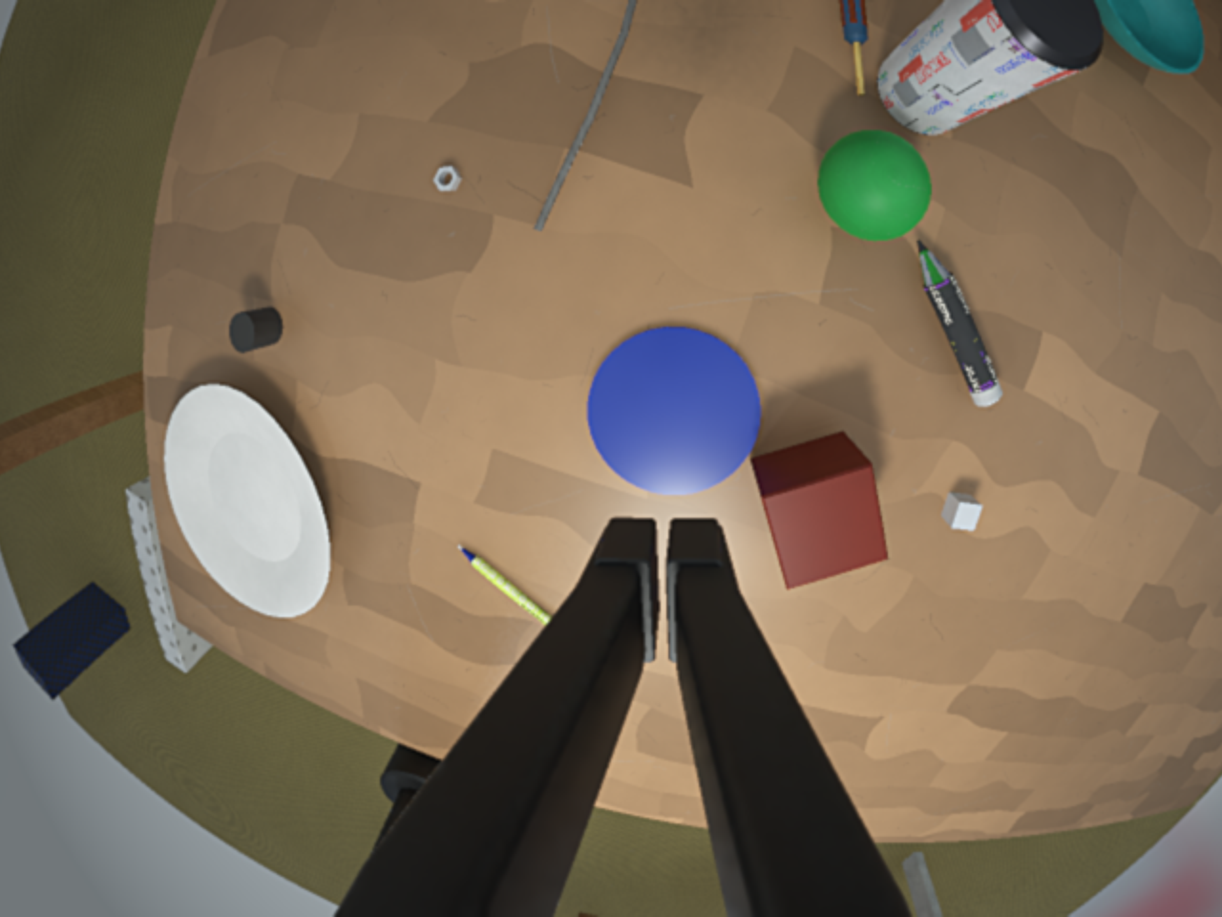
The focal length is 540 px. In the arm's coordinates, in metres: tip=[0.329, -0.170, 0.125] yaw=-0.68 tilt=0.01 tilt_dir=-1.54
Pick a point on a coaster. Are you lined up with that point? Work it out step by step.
Coaster: pixel (673, 411)
Going straight down, the gripper lands at: (681, 391)
Offset right in the picture ≈ -0.005 m
Offset up in the picture ≈ -0.012 m
Picture right, in the arm's axes = (cos(yaw), sin(yaw)) = (cos(-0.68), sin(-0.68)) = (0.778, -0.629)
Picture up, in the arm's axes = (-sin(yaw), cos(yaw)) = (0.629, 0.778)
Move = offset right × picture right + offset up × picture up = -0.005 × (0.778, -0.629) + (-0.012) × (0.629, 0.778) = (-0.011, -0.006) m
Goal = tip + move = (0.329, -0.170) + (-0.011, -0.006) = (0.318, -0.176) m
Length of the move = √((-0.011)² + (-0.006)²) = 0.013 m
Lined up (within 0.02 m)? 0.013 < 0.02, so yes
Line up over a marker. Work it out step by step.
Marker: pixel (959, 329)
Going straight down, the gripper lands at: (681, 391)
Offset right in the picture ≈ 0.152 m
Offset up in the picture ≈ 0.038 m
Picture right, in the arm's axes = (cos(yaw), sin(yaw)) = (cos(-0.68), sin(-0.68)) = (0.778, -0.629)
Picture up, in the arm's axes = (-sin(yaw), cos(yaw)) = (0.629, 0.778)
Move = offset right × picture right + offset up × picture up = 0.152 × (0.778, -0.629) + 0.038 × (0.629, 0.778) = (0.142, -0.066) m
Goal = tip + move = (0.329, -0.170) + (0.142, -0.066) = (0.471, -0.236) m
Length of the move = √(0.142² + (-0.066)²) = 0.157 m
Lined up before the move (within 0.02 m)? 0.157 ≥ 0.02, so no
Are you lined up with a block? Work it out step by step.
Block: pixel (821, 509)
Going straight down, the gripper lands at: (681, 391)
Offset right in the picture ≈ 0.068 m
Offset up in the picture ≈ -0.048 m
Picture right, in the arm's axes = (cos(yaw), sin(yaw)) = (cos(-0.68), sin(-0.68)) = (0.778, -0.629)
Picture up, in the arm's axes = (-sin(yaw), cos(yaw)) = (0.629, 0.778)
Move = offset right × picture right + offset up × picture up = 0.068 × (0.778, -0.629) + (-0.048) × (0.629, 0.778) = (0.023, -0.080) m
Goal = tip + move = (0.329, -0.170) + (0.023, -0.080) = (0.352, -0.250) m
Length of the move = √(0.023² + (-0.080)²) = 0.083 m
Lined up (within 0.02 m)? 0.083 ≥ 0.02, so no
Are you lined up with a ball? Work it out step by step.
Ball: pixel (875, 186)
Going straight down, the gripper lands at: (681, 391)
Offset right in the picture ≈ 0.088 m
Offset up in the picture ≈ 0.104 m
Picture right, in the arm's axes = (cos(yaw), sin(yaw)) = (cos(-0.68), sin(-0.68)) = (0.778, -0.629)
Picture up, in the arm's axes = (-sin(yaw), cos(yaw)) = (0.629, 0.778)
Move = offset right × picture right + offset up × picture up = 0.088 × (0.778, -0.629) + 0.104 × (0.629, 0.778) = (0.134, 0.026) m
Goal = tip + move = (0.329, -0.170) + (0.134, 0.026) = (0.463, -0.144) m
Length of the move = √(0.134² + 0.026²) = 0.136 m
Lined up (within 0.02 m)? 0.136 ≥ 0.02, so no
